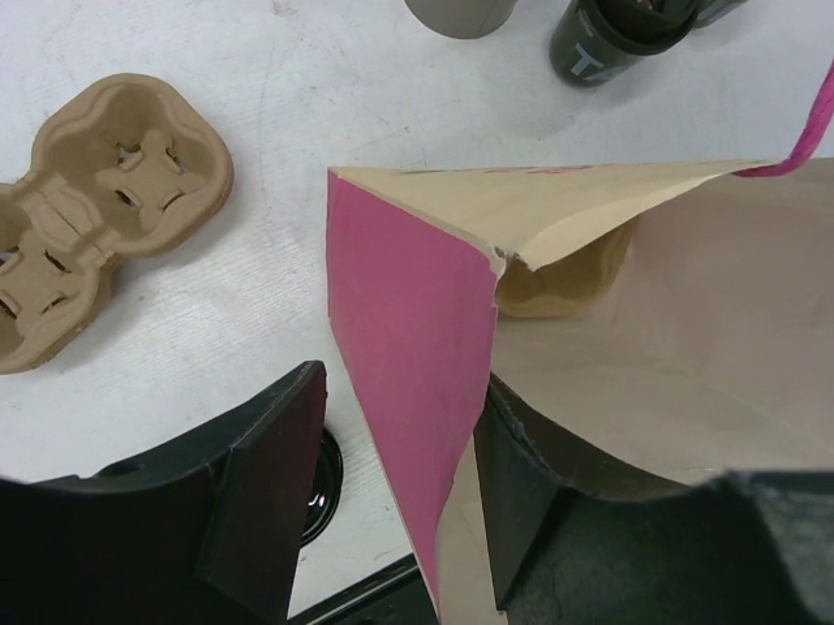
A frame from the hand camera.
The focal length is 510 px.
To find the brown moulded-pulp two-cup carrier at (132, 169) in a copy of this photo flipped top-to-bottom, should you look on the left or right?
Left
Moving the brown moulded-pulp two-cup carrier at (132, 169) which way, right or left, would make it less off-centre in the picture?
Right
